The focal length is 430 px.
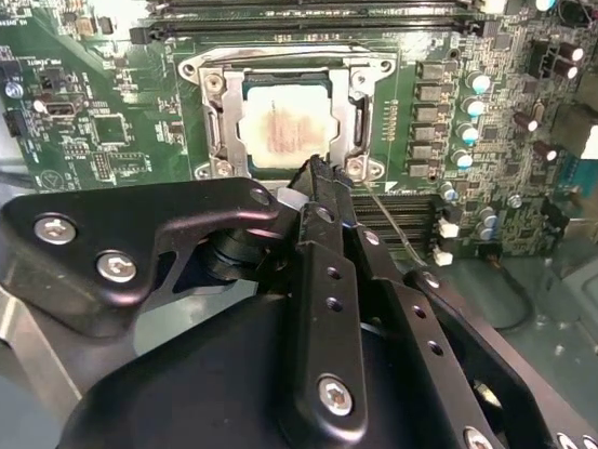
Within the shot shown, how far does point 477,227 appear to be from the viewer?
0.838 ft

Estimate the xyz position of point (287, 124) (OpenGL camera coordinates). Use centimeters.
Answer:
(-0.6, 4.9, -20.9)

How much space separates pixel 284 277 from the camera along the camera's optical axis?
0.333 ft

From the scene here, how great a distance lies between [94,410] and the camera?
0.05m

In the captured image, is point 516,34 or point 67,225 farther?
point 516,34

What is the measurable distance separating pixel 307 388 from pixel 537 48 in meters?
0.20

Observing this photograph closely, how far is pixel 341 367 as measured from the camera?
0.225ft

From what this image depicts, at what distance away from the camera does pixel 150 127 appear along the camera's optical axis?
0.22 m

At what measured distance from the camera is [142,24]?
189 mm

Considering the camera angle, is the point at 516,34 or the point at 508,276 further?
the point at 508,276

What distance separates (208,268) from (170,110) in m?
0.13

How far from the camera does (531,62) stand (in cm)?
20.1

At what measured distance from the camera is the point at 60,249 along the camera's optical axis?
0.07 metres

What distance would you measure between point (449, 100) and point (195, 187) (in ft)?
0.52

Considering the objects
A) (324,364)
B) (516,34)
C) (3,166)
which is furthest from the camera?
(3,166)

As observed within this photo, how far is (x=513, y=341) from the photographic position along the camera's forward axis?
0.22m

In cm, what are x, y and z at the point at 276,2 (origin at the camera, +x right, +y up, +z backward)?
(-1.0, 9.7, -18.4)

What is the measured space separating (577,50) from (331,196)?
0.467ft

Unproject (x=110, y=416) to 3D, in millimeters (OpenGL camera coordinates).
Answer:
(-23, -24, -53)

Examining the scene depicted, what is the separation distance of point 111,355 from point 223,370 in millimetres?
18

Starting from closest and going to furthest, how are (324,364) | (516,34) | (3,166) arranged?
(324,364) → (516,34) → (3,166)

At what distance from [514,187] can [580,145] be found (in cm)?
4.5

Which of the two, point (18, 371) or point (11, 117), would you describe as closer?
point (18, 371)
